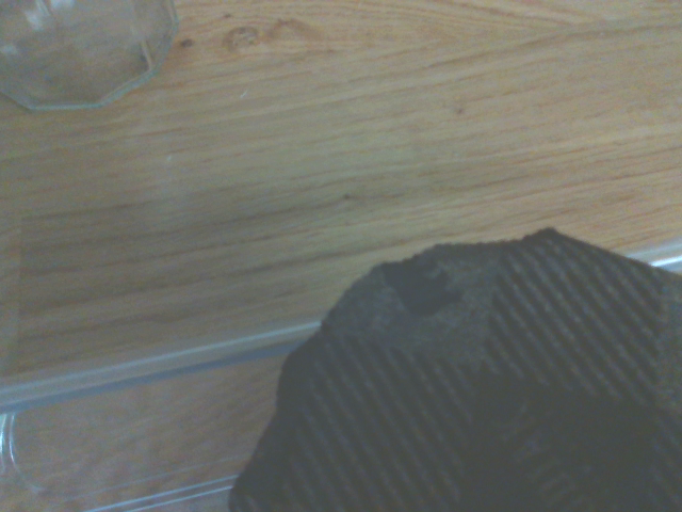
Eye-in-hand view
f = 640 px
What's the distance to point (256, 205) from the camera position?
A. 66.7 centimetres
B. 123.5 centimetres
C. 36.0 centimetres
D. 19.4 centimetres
D. 19.4 centimetres
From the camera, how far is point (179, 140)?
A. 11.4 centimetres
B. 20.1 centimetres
B. 20.1 centimetres
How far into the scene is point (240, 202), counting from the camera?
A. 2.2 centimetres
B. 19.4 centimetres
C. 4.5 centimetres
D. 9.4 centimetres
B. 19.4 centimetres
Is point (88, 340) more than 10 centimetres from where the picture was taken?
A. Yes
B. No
A. Yes
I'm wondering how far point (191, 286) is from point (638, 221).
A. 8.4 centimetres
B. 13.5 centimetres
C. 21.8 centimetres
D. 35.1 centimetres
B. 13.5 centimetres
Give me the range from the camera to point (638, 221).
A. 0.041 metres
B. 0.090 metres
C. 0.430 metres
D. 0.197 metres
D. 0.197 metres
